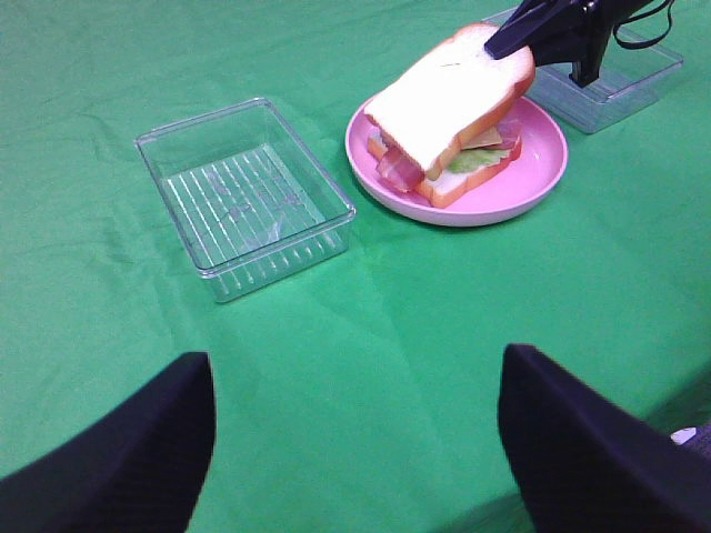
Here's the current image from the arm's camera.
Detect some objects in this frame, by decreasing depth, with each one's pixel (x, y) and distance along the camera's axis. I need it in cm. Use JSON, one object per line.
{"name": "clear plastic basket", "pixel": [630, 81], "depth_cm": 64.1}
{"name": "pink plate", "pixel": [526, 181], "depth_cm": 52.4}
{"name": "clear plastic basket", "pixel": [251, 207], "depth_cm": 51.3}
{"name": "sandwich", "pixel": [446, 127], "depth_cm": 46.3}

